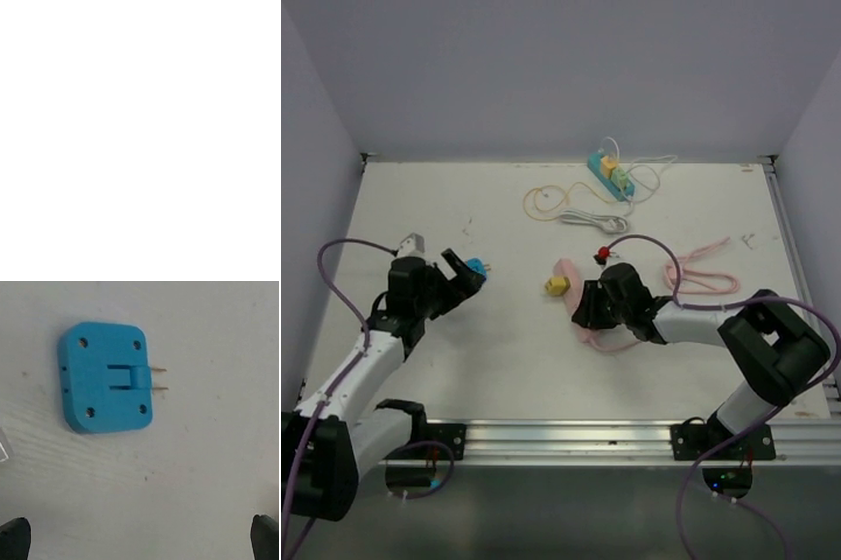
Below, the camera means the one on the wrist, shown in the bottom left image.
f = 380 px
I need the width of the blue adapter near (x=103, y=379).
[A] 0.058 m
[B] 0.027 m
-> [A] 0.058 m
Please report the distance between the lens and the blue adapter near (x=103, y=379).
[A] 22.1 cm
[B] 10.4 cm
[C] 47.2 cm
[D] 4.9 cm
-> [A] 22.1 cm
